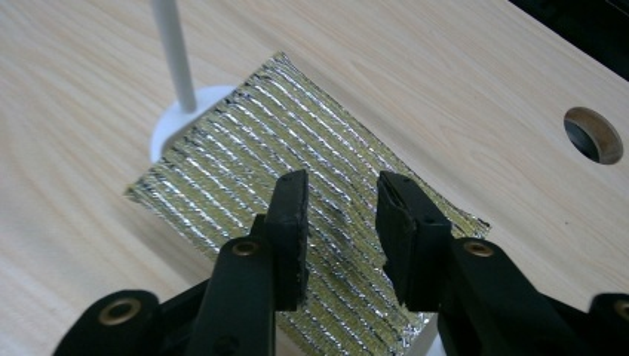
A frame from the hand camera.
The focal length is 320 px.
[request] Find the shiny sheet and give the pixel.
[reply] column 245, row 140
